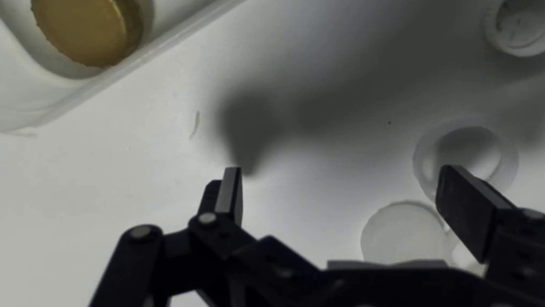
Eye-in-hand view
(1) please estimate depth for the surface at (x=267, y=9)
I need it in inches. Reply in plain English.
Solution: It's 5.6 inches away.
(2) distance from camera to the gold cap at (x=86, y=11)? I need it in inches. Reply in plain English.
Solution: Roughly 5.1 inches.
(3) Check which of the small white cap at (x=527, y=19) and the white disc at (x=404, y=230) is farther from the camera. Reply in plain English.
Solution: The white disc, I'd say.
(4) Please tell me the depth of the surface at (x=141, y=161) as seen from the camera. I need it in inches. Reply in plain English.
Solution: Somewhere near 6.8 inches.
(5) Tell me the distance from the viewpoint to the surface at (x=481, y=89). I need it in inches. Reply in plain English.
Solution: Maybe 6.0 inches.
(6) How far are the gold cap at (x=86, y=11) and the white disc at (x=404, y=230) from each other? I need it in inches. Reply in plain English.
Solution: Approximately 6.4 inches.
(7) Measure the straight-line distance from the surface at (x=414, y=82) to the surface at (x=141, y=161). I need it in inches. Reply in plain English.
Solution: Just about 5.0 inches.
